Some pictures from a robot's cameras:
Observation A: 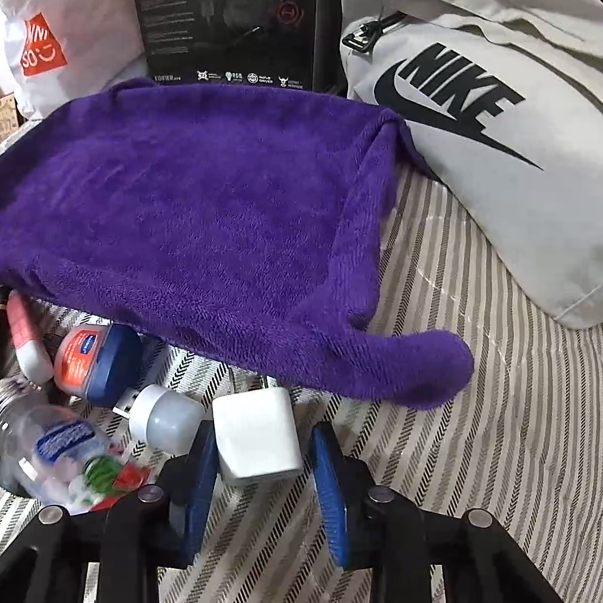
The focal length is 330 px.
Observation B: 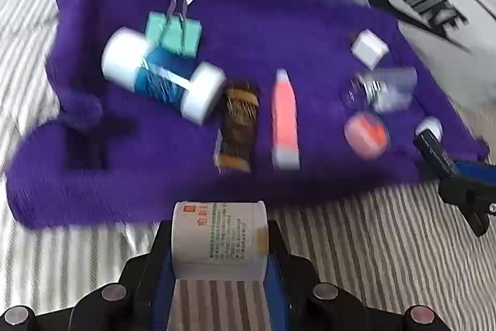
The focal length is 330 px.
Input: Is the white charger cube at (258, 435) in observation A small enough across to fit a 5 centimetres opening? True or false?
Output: True
